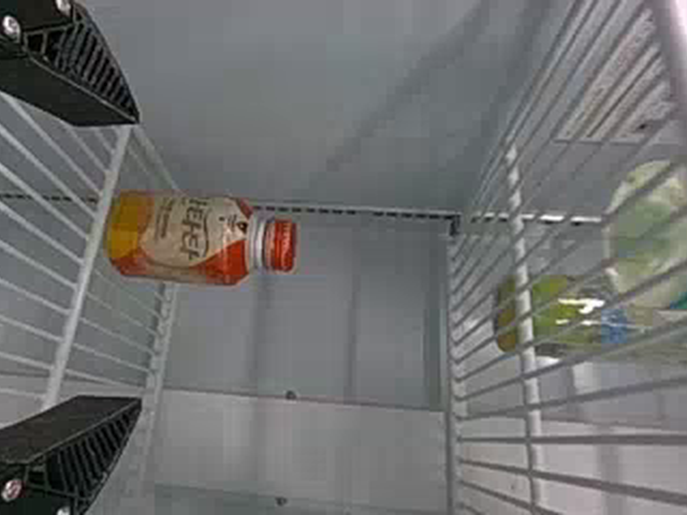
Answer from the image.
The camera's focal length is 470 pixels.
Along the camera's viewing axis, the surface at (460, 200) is 45.2 cm out.
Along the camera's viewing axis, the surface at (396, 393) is 45.7 cm out.
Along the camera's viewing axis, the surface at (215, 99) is 33.0 cm out.
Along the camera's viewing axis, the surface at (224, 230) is 30.7 cm out.
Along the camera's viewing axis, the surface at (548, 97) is 31.7 cm out.
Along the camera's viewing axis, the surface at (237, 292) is 48.3 cm out.
